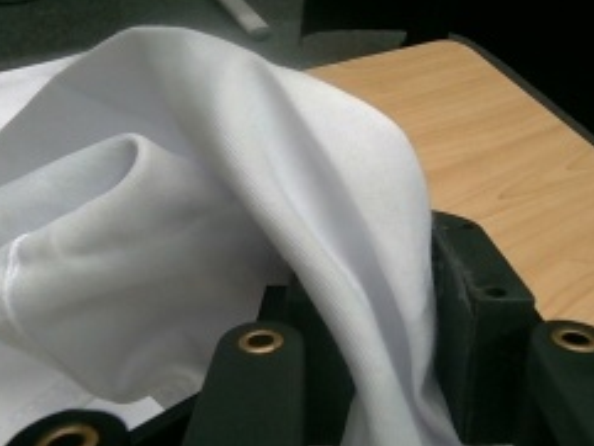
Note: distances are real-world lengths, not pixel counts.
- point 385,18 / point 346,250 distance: 100.5 centimetres
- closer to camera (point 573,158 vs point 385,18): Point 573,158
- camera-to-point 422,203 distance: 9.6 centimetres
